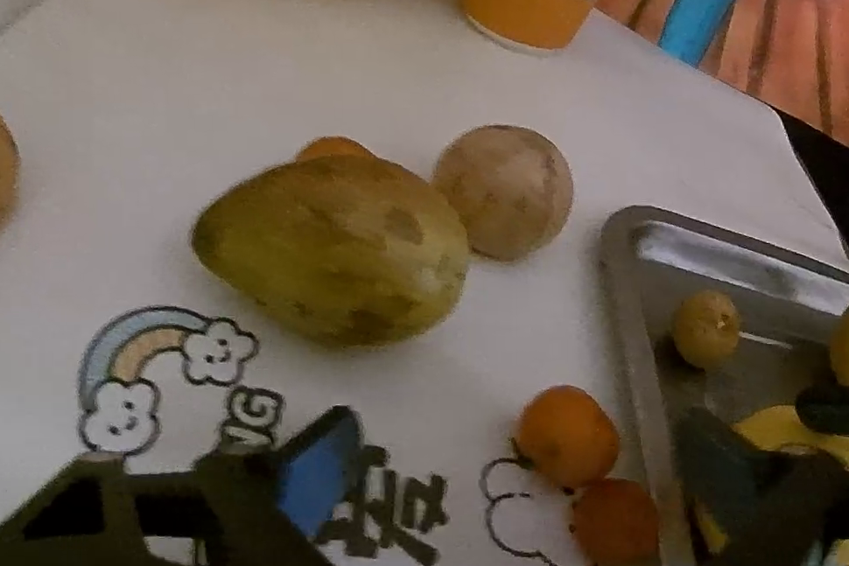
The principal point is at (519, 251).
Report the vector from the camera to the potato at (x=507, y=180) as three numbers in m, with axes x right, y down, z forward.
(-0.004, -0.027, 0.218)

